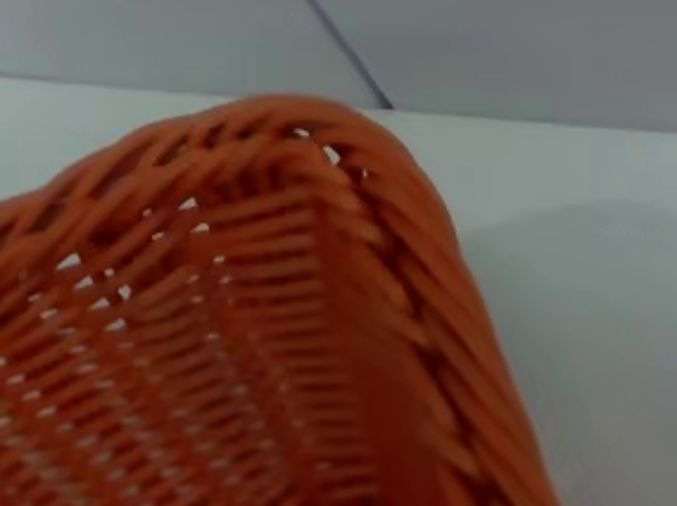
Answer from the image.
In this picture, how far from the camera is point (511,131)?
Somewhere near 356 mm.
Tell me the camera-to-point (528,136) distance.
Somewhere near 353 mm.
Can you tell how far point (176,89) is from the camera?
About 416 mm from the camera.
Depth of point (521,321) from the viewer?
Maybe 324 mm.
